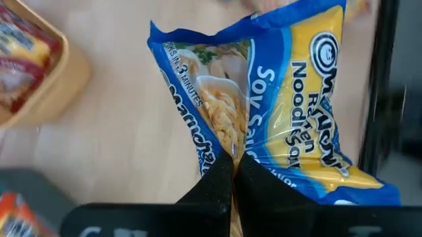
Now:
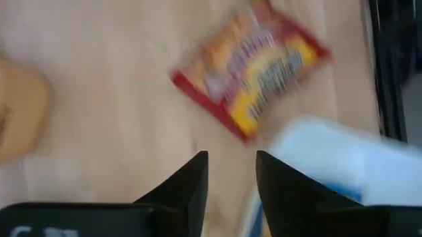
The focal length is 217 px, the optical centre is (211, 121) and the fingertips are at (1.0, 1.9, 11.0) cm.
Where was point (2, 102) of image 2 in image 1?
[58, 75]
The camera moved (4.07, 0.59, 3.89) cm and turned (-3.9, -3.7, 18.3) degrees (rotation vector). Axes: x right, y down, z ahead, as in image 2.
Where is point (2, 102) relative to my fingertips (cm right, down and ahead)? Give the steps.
Match in image 1: (58, 75)
Lens distortion: small
Corrected for the turn = (58, 75) rotated by (3.9, 3.7, -18.3) degrees = (68, 109)
Parallax in x = 68 - 2 = 66 px
Pixels from centre = 68 - 211 = -143 px
Depth = (focal length × move right - pixels from centre × move ahead) / parallax = (217 × 4.07 - (-143) × 3.89) / 66 = (883.19 - (-556.27)) / 66 = 1439.46 / 66 = 21.8 cm
Right of the camera ≈ -21.3 cm
Down from the camera ≈ -2.0 cm
From the fingertips = (right, down, depth) - fingertips = (-21.3, -2.0, 21.8) - (1.0, 1.9, 11.0) = (-22.3, -3.9, 10.8) cm
If I closed now, would that point be between the fingertips? no
